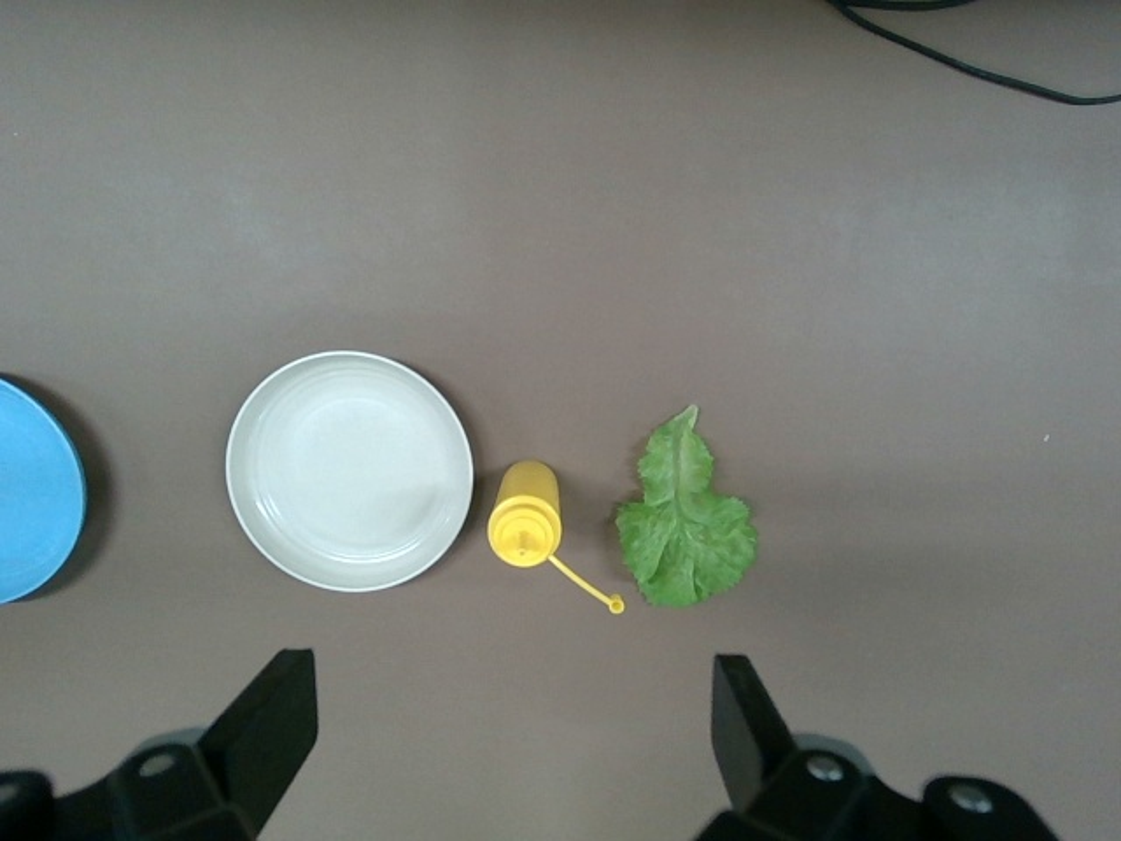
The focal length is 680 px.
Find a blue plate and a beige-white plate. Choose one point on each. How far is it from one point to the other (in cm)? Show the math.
Blue plate: pixel (32, 487), depth ≈ 55.0 cm
Beige-white plate: pixel (351, 472), depth ≈ 56.3 cm
Difference in the image plane ≈ 26.0 cm
Depth difference = 56.3 - 55.0 = 1.3 cm
Total distance = √(difference in the image plane² + depth difference²) = √(26.0² + 1.3²) = 26.0 cm
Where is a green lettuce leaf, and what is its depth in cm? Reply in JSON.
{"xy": [685, 526], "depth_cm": 57.2}
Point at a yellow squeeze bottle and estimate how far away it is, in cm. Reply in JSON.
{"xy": [524, 514], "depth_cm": 43.1}
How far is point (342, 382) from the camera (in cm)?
54.8
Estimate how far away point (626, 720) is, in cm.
60.7
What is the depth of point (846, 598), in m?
0.597
